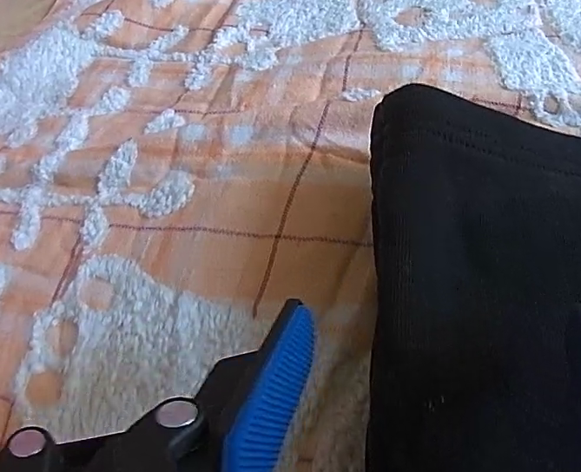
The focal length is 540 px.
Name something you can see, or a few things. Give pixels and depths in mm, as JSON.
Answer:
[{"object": "orange-and-white tufted bedspread", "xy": [230, 115], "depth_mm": 227}]

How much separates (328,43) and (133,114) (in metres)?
0.105

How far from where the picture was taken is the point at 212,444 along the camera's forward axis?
79 mm

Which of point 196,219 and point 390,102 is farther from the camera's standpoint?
point 196,219

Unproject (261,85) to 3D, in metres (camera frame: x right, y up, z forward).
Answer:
(-0.015, 0.068, 0.240)

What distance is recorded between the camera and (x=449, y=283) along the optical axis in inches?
5.28

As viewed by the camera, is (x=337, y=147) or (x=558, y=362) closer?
(x=558, y=362)

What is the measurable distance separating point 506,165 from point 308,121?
9.2 centimetres

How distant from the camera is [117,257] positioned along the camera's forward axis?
0.631 feet

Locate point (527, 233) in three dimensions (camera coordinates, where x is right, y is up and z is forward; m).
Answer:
(0.066, 0.000, 0.140)

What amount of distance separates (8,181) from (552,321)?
0.748 feet

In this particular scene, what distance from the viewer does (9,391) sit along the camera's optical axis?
16.9 cm

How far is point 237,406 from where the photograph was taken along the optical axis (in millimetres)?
85

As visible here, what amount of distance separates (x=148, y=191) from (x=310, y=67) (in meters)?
0.098

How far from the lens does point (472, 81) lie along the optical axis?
0.743 feet

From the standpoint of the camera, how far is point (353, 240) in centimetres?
18.5

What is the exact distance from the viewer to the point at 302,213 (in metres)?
0.193

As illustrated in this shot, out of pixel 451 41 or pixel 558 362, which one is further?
pixel 451 41
